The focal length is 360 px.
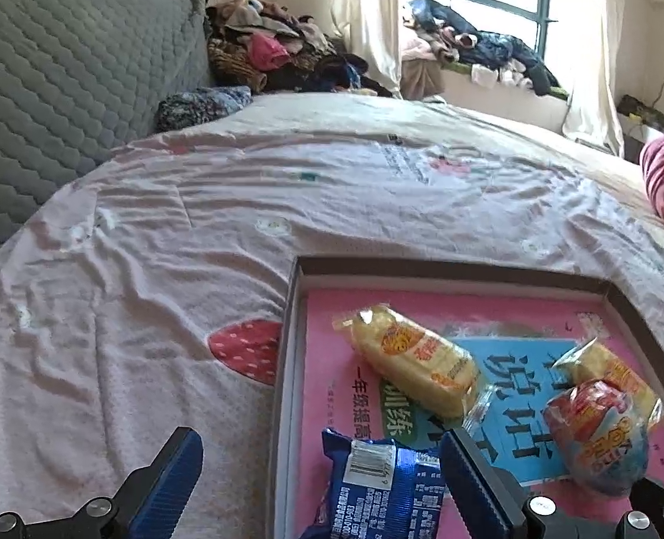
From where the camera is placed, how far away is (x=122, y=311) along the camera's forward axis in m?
0.25

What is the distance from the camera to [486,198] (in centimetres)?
44.0

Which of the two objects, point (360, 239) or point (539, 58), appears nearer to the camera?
point (360, 239)

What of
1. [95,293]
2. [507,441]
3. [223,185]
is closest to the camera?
[507,441]

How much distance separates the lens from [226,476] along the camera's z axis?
0.16 meters

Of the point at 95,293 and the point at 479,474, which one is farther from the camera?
the point at 95,293

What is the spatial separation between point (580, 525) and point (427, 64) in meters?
2.60

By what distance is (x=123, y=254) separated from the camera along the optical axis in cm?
31.3

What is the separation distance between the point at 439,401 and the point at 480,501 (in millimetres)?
111

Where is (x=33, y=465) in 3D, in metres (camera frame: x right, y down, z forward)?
(-0.178, 0.105, 0.136)

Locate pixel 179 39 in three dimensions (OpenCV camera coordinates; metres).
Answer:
(-0.492, -0.805, 0.973)

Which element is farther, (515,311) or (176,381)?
(515,311)

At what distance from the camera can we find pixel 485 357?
230 mm

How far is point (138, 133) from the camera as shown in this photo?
0.79 m

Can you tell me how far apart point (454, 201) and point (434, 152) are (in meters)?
0.24

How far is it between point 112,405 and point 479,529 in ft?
0.69

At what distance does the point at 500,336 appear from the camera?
0.808ft

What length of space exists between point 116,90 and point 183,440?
2.984ft

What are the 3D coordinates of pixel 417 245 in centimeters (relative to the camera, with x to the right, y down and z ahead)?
(7.9, -2.3, 33.3)

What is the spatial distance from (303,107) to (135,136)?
50.3cm

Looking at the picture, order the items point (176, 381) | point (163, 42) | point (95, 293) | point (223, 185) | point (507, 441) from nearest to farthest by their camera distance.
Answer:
1. point (507, 441)
2. point (176, 381)
3. point (95, 293)
4. point (223, 185)
5. point (163, 42)

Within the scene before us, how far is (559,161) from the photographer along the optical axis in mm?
825

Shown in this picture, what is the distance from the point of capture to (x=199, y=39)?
3.870 ft
